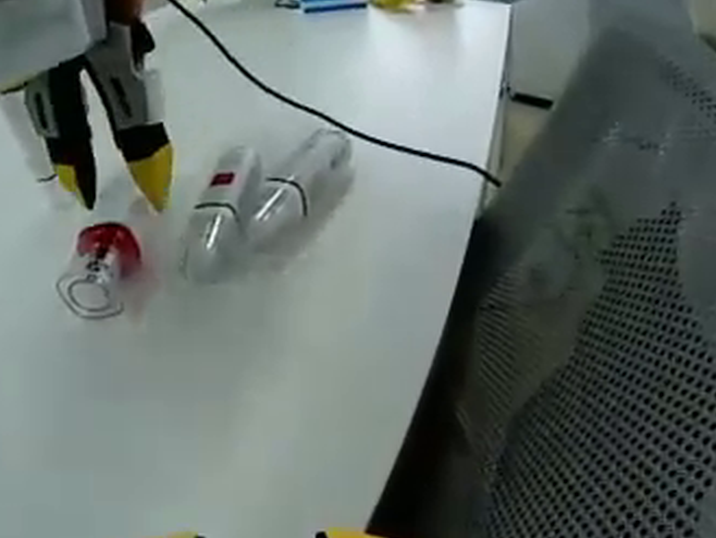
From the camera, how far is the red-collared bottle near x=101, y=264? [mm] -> 239 millimeters.
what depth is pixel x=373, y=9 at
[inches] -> 32.8 inches.
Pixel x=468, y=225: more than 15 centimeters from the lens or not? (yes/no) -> Yes.
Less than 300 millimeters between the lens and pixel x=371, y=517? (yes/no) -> Yes.
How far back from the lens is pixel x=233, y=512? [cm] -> 16.3 centimeters.
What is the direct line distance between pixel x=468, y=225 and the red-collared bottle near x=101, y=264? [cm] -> 23.0 centimeters.
